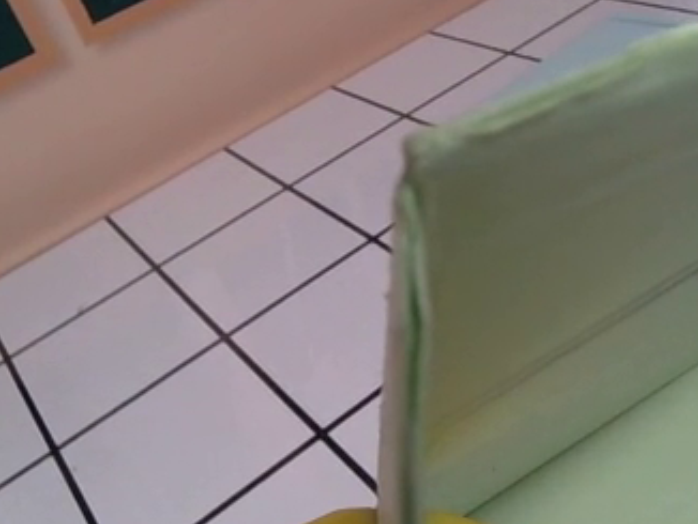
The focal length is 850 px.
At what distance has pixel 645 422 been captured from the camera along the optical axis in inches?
8.64

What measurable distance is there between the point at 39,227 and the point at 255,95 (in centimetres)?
19.2

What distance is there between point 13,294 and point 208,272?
0.143 m

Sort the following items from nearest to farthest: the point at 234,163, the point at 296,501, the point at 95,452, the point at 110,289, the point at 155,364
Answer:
the point at 296,501, the point at 95,452, the point at 155,364, the point at 110,289, the point at 234,163

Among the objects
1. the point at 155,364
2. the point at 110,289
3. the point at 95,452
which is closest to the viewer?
the point at 95,452

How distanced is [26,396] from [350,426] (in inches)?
7.80

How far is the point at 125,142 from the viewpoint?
0.630 m

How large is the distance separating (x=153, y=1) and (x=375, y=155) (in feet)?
0.660

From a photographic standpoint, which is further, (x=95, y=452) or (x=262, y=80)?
(x=262, y=80)

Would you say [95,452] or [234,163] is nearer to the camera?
[95,452]

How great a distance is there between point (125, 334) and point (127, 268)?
0.070m

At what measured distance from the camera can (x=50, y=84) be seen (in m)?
0.590

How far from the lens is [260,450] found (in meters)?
0.378

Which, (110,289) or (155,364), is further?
(110,289)

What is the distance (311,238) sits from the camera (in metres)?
0.502

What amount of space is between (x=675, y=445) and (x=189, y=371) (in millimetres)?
277

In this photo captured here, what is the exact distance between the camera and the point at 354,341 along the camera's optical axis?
41.6 centimetres

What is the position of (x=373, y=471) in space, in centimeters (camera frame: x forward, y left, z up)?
(34.9, -1.0, -8.6)

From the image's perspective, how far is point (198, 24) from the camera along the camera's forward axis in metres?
0.629

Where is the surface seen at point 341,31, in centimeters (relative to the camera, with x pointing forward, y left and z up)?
(69.3, 0.6, 19.0)

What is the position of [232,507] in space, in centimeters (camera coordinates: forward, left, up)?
(35.7, 4.8, -10.3)

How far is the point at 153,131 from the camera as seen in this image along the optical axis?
63.9 centimetres

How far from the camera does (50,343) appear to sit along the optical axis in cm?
49.6
